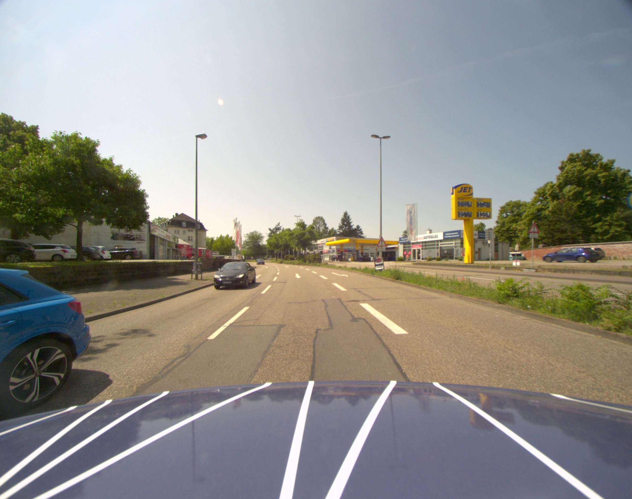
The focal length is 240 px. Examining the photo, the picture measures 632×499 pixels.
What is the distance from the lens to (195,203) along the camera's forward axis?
658 inches

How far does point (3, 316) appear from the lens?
7.96ft

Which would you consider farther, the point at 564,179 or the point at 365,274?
the point at 564,179

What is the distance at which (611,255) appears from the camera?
3045cm

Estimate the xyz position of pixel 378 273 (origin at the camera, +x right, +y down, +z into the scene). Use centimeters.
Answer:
(483, 187, 1894)

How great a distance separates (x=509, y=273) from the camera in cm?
1737

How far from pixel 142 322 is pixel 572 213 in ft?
177

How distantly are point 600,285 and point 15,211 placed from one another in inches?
1157

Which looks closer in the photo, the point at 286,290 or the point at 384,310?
the point at 384,310

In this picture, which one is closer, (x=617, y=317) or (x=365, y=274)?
(x=617, y=317)

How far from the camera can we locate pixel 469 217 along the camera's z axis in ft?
80.0

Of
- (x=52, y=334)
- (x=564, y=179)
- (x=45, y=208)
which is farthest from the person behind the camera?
(x=564, y=179)

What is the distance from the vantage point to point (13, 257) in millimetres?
13798

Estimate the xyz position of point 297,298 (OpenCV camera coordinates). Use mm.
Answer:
(-791, 2013, 9885)

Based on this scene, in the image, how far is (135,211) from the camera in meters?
14.9

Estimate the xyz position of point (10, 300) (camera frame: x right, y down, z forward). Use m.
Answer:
(-3.29, 0.55, 2.52)

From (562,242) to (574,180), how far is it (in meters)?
14.3

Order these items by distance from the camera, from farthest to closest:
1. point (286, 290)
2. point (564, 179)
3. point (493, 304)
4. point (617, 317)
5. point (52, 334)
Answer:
point (564, 179)
point (286, 290)
point (493, 304)
point (617, 317)
point (52, 334)

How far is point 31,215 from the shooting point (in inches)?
513

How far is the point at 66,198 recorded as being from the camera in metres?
14.3

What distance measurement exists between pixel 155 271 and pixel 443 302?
1850 centimetres

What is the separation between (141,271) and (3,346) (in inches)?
643

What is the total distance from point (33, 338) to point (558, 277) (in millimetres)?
21051
